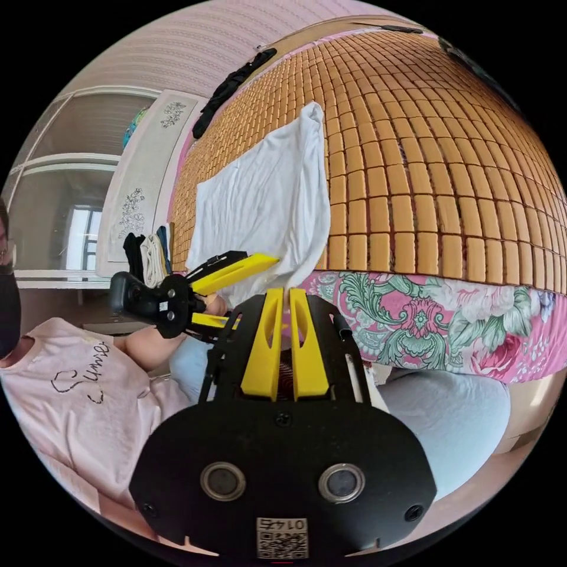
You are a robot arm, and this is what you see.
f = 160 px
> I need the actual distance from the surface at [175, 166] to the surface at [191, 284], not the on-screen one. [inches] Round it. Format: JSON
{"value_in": 55}
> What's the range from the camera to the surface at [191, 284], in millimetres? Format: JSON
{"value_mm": 172}
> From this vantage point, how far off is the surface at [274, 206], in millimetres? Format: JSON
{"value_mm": 230}
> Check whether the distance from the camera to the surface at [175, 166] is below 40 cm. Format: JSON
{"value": false}
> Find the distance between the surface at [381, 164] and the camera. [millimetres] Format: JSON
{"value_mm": 126}
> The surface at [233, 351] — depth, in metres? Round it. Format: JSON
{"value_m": 0.07}
